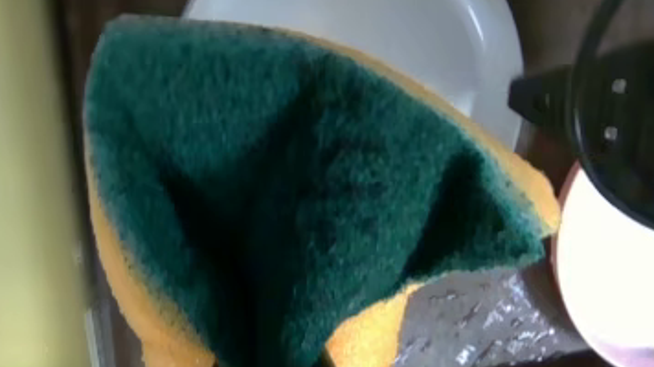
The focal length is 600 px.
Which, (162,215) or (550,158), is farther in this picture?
(550,158)

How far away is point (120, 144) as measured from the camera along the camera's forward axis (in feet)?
0.277

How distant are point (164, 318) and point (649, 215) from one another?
22.6 centimetres

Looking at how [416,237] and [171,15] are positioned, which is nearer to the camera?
[416,237]

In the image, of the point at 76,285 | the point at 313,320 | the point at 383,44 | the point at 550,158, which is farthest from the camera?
the point at 550,158

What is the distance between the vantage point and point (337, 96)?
86 millimetres

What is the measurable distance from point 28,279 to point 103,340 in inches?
1.91

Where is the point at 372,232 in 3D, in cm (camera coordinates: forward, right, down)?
(8.5, 0.6, 0.7)

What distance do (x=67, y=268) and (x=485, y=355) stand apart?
0.246 m

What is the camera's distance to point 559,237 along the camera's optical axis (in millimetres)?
356

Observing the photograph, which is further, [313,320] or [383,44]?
[383,44]

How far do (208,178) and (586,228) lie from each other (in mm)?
332

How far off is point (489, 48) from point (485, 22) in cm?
1.4

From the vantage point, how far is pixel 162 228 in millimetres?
84

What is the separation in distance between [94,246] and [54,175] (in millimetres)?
41

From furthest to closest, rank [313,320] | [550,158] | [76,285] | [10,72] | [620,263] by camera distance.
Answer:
[620,263] > [550,158] > [76,285] > [10,72] > [313,320]

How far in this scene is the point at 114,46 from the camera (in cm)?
8.5

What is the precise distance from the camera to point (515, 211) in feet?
0.295

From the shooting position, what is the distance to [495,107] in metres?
0.340

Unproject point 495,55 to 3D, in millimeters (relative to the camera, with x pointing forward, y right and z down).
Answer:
(335, 92, -71)

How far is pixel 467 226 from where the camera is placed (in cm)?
9.0

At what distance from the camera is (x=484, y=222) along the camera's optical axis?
0.090m

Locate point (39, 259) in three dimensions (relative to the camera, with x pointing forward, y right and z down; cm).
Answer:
(28.1, -14.0, 3.7)
